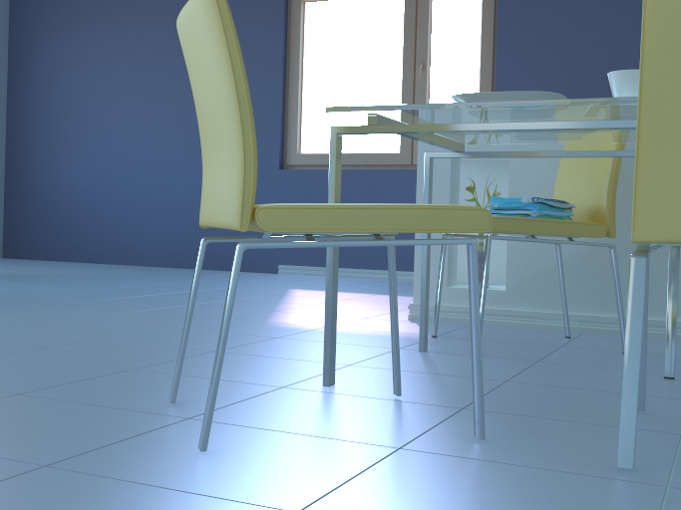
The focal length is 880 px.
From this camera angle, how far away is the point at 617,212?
3.00 m

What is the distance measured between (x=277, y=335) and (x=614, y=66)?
326 cm

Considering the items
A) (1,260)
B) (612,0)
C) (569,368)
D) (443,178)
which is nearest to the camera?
(569,368)

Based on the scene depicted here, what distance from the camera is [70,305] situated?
3.44 metres

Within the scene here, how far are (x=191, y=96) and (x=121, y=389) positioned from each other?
4.76 m

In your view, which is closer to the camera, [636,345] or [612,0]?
[636,345]

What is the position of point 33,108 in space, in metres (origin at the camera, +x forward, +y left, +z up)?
(6.87, 2.42, 1.16)

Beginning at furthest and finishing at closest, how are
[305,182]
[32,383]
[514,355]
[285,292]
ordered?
[305,182], [285,292], [514,355], [32,383]

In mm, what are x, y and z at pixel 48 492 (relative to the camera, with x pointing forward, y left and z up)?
(1101, 364, -296)

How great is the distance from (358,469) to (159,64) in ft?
18.3

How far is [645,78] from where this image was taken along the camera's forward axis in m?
1.30

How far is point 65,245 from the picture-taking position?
6.76 meters

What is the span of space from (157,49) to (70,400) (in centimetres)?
513

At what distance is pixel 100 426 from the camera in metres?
1.46

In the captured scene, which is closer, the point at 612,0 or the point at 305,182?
the point at 612,0

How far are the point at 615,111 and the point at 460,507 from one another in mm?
918

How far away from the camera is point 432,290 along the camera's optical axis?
3.28 metres

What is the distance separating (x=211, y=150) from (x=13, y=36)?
620 centimetres

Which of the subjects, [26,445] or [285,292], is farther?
[285,292]

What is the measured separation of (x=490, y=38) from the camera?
5439 millimetres

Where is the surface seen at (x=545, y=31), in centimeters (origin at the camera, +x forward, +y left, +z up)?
(526, -122, 133)

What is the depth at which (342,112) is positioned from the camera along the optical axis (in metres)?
1.82

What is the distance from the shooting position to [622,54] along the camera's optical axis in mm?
5090
